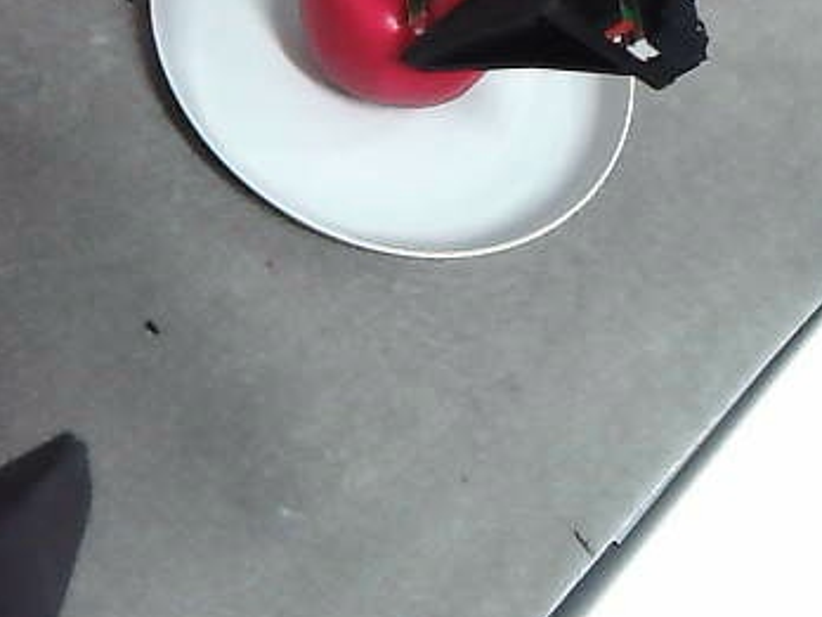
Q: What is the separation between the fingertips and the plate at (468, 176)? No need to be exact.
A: Around 28 centimetres
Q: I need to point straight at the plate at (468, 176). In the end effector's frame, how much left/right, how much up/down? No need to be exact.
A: Left by 1 centimetre / down by 6 centimetres
